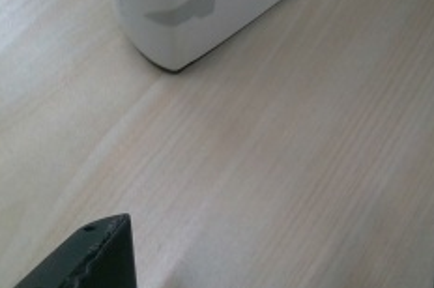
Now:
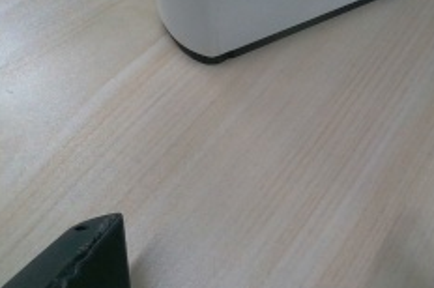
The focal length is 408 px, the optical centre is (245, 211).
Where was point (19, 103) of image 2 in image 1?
[20, 164]
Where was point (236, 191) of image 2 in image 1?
[231, 257]
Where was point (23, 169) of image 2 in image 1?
[30, 237]
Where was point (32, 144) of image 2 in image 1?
[37, 210]
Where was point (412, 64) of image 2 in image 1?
[406, 105]
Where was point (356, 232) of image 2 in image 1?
out of view
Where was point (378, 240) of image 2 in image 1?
out of view
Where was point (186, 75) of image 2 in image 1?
[180, 127]
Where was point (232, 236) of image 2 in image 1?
out of view
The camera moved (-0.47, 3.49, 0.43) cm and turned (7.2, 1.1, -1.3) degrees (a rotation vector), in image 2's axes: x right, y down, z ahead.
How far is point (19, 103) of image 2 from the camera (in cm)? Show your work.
In image 1: (20, 164)
Lens distortion: small
Corrected for the turn = (20, 164) rotated by (-7.2, -1.1, 1.3) degrees = (12, 210)
Shift in y = 210 - 103 = 107 px
Pixels from centre = 210 - 211 = -1 px
Depth = (focal length * move down - pixels from centre * move ahead) / shift = (408 * 3.49 - (-1) * 0.43) / 107 = (1423.92 - (-0.43)) / 107 = 1424.35 / 107 = 13.3 cm
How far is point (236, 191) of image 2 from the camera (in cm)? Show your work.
In image 1: (231, 257)
Lens distortion: small
Corrected for the turn = (231, 257) rotated by (-7.2, -1.1, 1.3) degrees = (221, 310)
Shift in y = 310 - 191 = 119 px
Pixels from centre = 310 - 211 = 99 px
Depth = (focal length * move down - pixels from centre * move ahead) / shift = (408 * 3.49 - 99 * 0.43) / 119 = (1423.92 - 42.57) / 119 = 1381.35 / 119 = 11.6 cm
